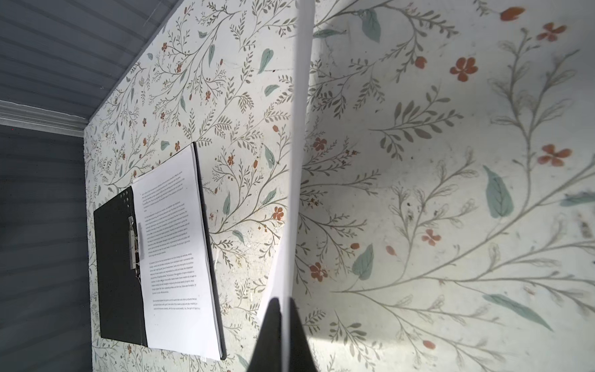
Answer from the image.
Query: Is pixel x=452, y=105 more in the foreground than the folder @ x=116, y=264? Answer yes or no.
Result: Yes.
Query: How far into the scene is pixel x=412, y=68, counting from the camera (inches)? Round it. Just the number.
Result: 8
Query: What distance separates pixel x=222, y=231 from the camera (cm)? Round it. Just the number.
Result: 32
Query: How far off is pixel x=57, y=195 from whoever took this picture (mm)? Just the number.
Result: 622
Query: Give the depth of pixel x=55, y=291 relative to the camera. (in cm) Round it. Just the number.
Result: 58
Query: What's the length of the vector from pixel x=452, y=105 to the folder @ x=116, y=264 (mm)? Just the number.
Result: 672
